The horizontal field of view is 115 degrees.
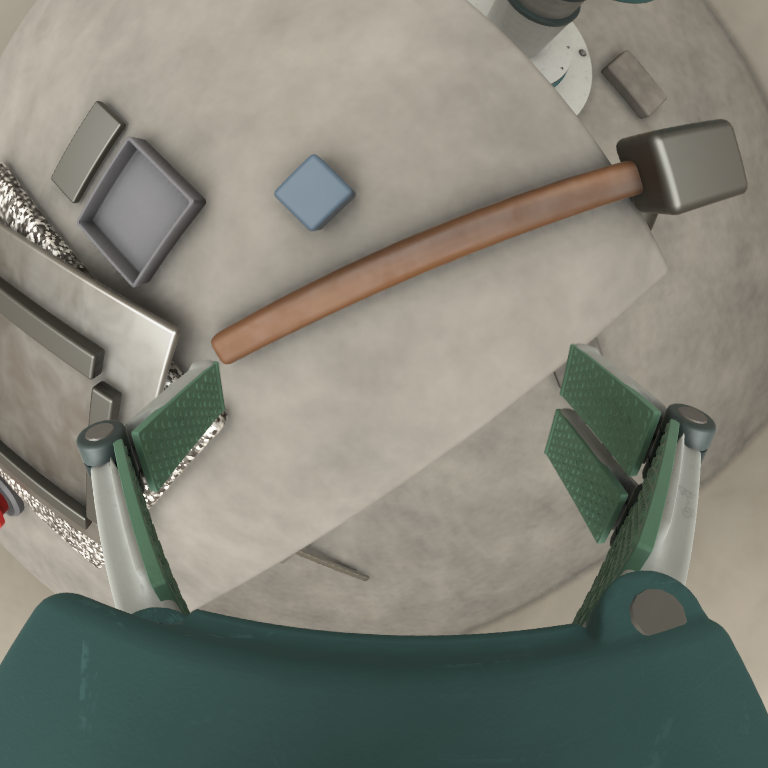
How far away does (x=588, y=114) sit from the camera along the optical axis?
825mm

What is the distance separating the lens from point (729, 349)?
1107 millimetres

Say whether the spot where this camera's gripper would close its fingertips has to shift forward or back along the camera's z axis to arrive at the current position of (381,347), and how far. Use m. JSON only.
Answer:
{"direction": "forward", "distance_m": 0.156}

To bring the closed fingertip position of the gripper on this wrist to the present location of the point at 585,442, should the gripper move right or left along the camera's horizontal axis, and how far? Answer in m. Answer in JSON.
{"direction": "right", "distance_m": 0.084}

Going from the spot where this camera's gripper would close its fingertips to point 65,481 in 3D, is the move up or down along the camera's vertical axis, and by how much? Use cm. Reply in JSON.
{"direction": "down", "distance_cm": 12.5}

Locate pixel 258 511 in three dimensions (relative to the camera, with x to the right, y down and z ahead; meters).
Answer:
(-0.148, 0.151, 0.418)

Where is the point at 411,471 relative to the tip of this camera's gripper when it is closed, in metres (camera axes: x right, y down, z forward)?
(0.025, 0.086, 0.211)

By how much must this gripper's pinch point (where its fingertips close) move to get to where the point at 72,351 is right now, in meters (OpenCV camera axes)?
(-0.296, -0.035, 0.100)

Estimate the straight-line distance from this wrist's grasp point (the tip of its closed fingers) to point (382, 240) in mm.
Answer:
169

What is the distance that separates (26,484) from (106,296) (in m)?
0.35

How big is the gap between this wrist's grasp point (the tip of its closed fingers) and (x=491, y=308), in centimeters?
17.9

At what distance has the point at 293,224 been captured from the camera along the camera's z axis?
0.947ft

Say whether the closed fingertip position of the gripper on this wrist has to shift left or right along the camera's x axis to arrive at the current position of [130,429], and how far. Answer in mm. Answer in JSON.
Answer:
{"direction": "left", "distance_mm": 95}

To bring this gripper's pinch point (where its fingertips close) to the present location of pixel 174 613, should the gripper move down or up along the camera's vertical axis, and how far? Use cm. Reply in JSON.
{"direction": "down", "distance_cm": 3.8}

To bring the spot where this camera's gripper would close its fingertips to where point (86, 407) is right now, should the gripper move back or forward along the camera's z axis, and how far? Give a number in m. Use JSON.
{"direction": "forward", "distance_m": 0.148}

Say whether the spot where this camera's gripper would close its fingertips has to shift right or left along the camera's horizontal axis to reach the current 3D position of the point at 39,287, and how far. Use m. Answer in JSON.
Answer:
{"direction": "left", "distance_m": 0.353}

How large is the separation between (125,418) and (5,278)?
0.23 meters

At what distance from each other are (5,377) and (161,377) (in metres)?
0.27

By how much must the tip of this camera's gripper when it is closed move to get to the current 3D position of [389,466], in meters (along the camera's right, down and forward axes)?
(0.003, 0.080, 0.209)

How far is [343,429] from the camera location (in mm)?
367
